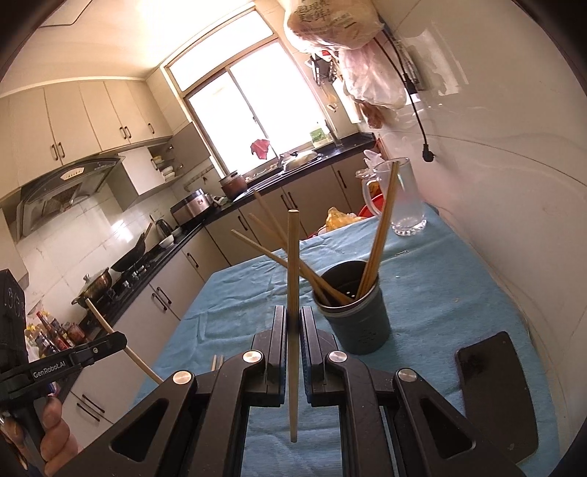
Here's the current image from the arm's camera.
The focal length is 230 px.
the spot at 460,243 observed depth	32.4 centimeters
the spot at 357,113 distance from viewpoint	84.0 centimeters
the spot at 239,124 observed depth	186.9 centimeters
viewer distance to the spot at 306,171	141.2 centimeters
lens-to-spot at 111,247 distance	137.5 centimeters
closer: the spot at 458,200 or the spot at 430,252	the spot at 430,252
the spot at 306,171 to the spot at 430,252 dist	119.9 centimeters
